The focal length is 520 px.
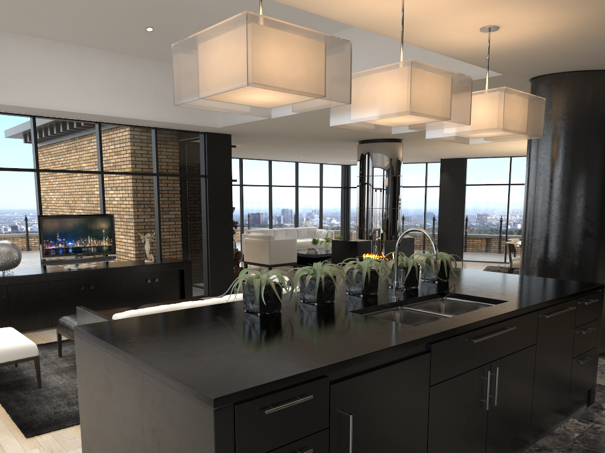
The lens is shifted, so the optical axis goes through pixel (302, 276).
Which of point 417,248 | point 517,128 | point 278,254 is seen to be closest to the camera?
point 517,128

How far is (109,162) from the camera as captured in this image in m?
7.59

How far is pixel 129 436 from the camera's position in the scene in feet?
6.60

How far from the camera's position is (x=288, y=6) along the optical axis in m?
5.68

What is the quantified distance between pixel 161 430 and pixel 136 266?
5752 mm

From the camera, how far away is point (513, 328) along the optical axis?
8.77 ft

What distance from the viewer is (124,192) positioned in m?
7.78

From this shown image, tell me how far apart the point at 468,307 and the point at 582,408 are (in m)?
1.24

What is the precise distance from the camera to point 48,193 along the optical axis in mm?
7084

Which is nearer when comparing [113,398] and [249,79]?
[249,79]

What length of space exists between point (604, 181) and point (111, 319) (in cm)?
431

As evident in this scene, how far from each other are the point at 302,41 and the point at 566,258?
3.67 metres

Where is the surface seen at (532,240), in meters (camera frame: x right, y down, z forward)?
(2.14, -0.34, 4.84)

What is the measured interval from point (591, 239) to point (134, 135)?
245 inches

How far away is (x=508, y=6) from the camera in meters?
2.98

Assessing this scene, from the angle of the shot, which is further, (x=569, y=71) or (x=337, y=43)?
(x=569, y=71)

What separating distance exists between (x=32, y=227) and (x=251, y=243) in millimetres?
5671

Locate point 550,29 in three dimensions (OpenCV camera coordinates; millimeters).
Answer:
(1612, -1607, 3384)

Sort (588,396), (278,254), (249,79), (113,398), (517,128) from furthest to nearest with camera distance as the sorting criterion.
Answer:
(278,254), (588,396), (517,128), (113,398), (249,79)

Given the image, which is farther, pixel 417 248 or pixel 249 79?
pixel 417 248

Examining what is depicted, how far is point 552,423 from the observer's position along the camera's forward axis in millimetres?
3248

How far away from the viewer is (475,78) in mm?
4814

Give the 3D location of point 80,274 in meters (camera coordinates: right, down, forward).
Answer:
(-2.86, -0.02, 6.71)
